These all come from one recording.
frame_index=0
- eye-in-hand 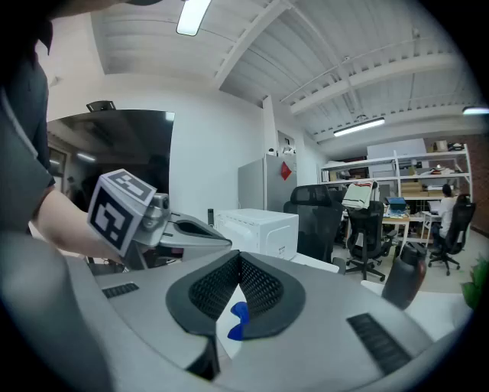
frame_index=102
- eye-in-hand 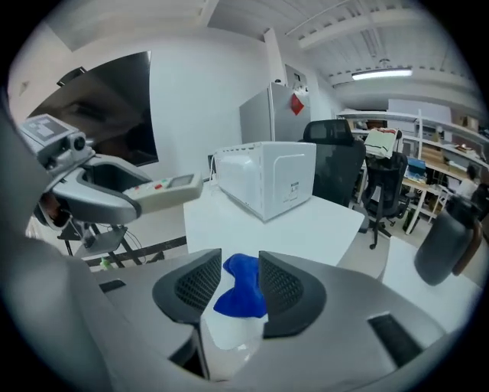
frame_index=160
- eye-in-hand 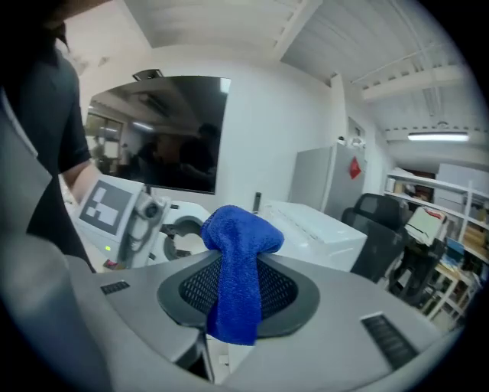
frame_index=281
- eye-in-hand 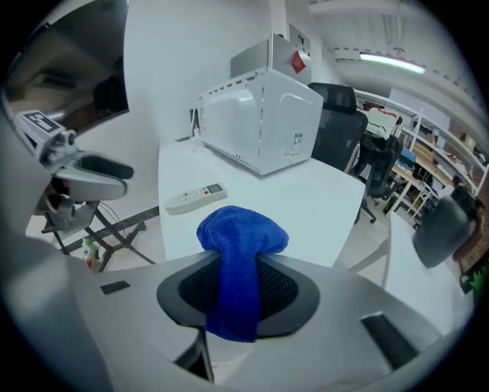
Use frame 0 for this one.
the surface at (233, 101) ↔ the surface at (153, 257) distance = 2.1 m
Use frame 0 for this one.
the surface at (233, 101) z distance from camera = 1.5 m
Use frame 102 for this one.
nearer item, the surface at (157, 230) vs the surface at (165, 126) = The surface at (165, 126)
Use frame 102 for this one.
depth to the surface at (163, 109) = 0.8 m
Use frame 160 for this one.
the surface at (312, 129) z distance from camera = 1.2 m
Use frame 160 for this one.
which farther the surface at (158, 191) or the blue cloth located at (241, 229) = The surface at (158, 191)
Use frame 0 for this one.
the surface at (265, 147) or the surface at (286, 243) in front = The surface at (286, 243)
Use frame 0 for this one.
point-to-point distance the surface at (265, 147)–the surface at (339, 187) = 2.5 m
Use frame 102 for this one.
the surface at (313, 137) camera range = 0.7 m
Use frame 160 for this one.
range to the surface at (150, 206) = 0.1 m
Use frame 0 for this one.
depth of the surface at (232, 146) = 1.5 m
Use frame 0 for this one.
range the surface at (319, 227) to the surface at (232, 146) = 1.4 m
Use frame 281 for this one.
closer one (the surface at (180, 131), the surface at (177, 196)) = The surface at (177, 196)
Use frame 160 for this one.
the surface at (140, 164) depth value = 0.5 m
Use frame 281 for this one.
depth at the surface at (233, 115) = 0.3 m
